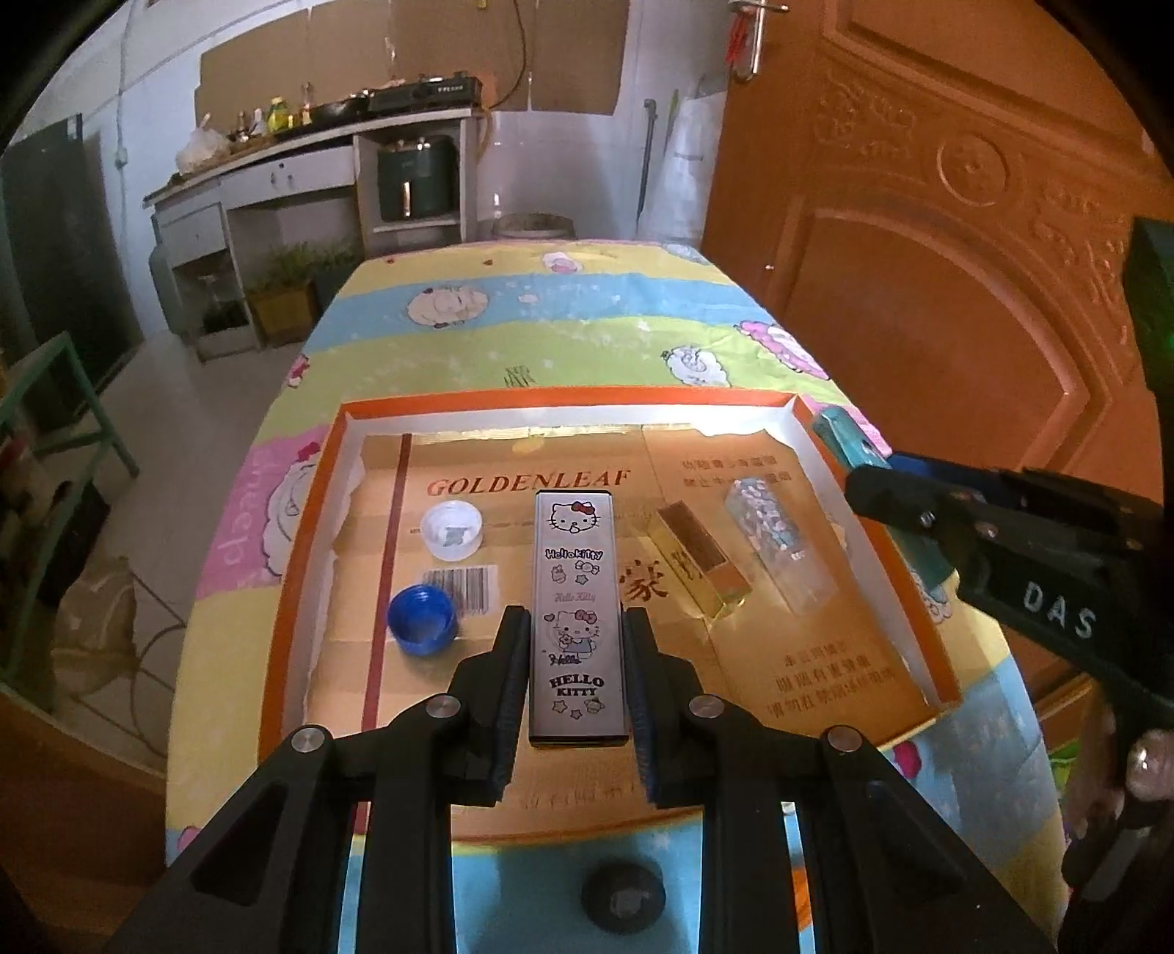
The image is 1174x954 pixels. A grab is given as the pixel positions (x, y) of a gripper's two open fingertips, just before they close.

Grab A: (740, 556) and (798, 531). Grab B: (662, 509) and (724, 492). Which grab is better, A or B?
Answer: A

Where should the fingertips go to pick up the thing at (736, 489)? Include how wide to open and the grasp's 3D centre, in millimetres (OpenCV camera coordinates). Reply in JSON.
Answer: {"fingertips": [[730, 561], [803, 522]], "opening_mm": 60, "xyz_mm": [104, 21, 232]}

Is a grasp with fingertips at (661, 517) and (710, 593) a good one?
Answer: No

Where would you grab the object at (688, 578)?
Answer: [[635, 588], [738, 537]]

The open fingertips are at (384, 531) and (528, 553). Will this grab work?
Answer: Yes

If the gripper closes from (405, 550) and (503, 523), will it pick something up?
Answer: Yes

